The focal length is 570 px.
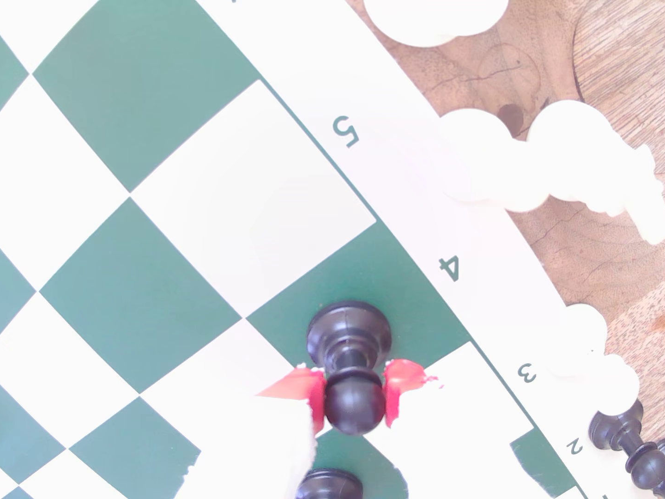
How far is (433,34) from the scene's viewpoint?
10.0cm

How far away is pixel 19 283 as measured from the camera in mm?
121

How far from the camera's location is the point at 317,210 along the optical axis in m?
0.117

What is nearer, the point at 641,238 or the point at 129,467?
the point at 641,238

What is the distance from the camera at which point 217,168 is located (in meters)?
0.113

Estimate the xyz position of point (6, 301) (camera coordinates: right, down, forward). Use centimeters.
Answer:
(-8.4, 1.3, 12.3)

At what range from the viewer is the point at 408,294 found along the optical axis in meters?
0.124

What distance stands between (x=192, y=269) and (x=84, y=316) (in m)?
0.032

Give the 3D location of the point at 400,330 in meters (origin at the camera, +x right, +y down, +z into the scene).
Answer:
(0.015, 0.018, 0.128)

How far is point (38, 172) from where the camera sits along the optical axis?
0.365 ft

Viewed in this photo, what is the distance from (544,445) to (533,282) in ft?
0.177

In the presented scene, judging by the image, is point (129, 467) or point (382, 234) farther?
point (129, 467)

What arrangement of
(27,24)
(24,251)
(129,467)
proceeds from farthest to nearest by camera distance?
(129,467), (24,251), (27,24)

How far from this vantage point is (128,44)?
0.335 ft

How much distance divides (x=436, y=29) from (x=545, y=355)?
3.25 inches

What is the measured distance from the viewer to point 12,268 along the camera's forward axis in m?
0.120

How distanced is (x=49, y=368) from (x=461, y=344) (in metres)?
0.105

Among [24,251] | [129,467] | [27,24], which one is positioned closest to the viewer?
[27,24]

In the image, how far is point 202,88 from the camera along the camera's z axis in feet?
0.349

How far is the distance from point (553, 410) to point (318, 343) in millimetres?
70

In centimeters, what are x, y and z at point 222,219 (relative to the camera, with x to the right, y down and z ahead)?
(-2.3, -0.6, 11.7)
